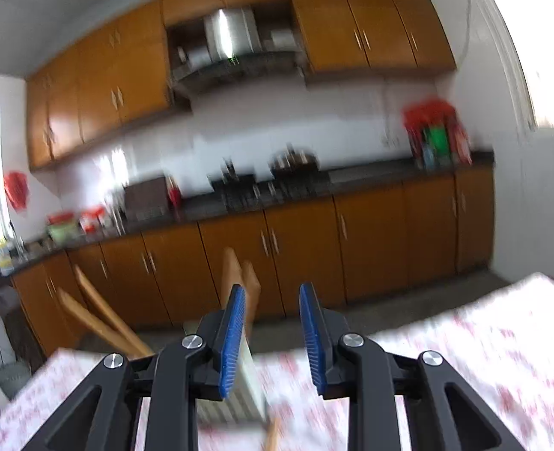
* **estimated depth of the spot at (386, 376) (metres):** 0.06
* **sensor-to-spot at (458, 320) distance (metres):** 0.38
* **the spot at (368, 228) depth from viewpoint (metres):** 1.37
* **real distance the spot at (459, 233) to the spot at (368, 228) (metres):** 0.64
